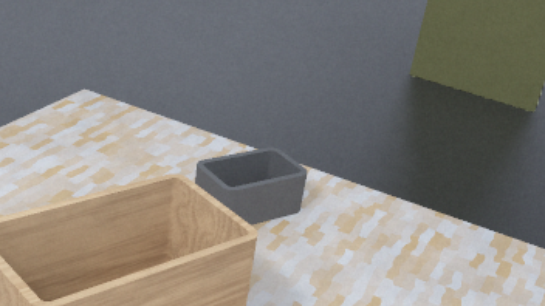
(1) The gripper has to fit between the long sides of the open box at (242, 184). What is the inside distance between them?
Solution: 5.9 centimeters
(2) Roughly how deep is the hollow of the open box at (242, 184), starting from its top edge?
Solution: 4.5 centimeters
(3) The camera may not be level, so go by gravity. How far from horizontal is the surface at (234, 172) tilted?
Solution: 90 degrees
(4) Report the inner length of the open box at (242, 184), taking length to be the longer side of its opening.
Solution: 10.4 centimeters
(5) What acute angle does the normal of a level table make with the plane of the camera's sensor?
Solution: 26 degrees
